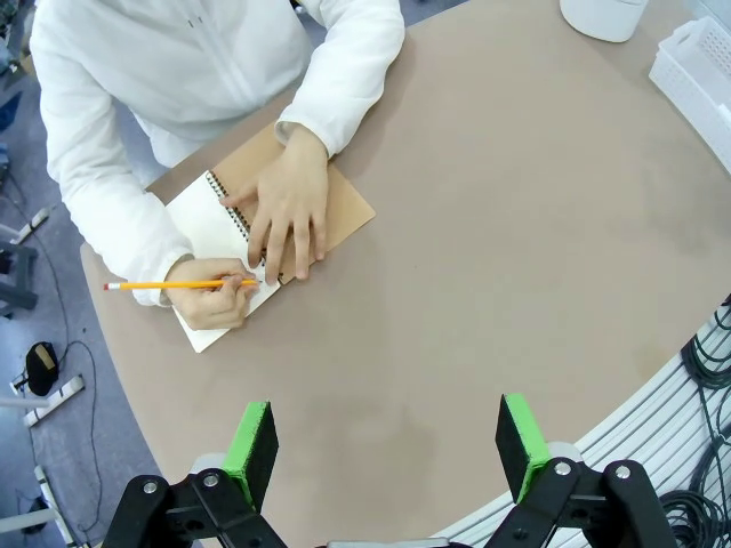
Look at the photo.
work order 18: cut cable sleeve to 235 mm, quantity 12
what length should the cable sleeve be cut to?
it should be cut to 235 mm.
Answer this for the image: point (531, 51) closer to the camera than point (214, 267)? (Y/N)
N
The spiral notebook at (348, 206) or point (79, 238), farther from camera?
Point (79, 238)
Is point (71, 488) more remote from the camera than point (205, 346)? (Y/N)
Y
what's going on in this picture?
a person in a white top is writing in a spiral notebook with a yellow pencil at a tan table, with a robot gripper's two jaws in the foreground.
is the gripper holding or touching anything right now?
no, its jaws are open with nothing between them.
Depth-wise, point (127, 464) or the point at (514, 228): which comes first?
The point at (514, 228)
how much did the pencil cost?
can't tell from the photo
